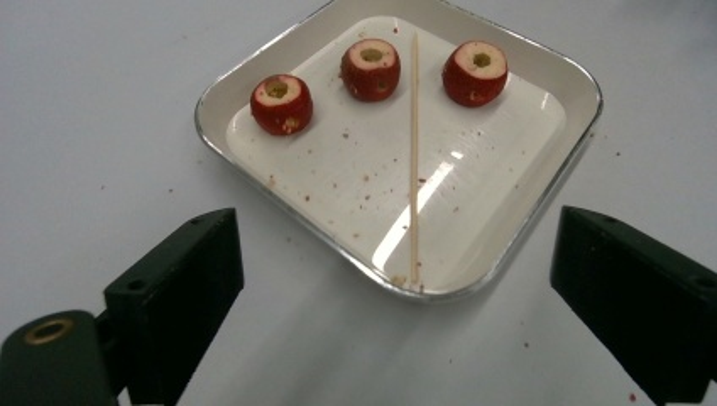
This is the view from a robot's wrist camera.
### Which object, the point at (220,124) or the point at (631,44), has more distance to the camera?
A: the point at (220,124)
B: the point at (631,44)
B: the point at (631,44)

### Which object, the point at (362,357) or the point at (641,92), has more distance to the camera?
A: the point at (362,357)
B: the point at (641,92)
B: the point at (641,92)

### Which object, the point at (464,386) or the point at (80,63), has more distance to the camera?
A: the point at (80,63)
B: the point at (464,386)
A: the point at (80,63)

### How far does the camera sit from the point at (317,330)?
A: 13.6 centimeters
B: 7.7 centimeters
A: 13.6 centimeters

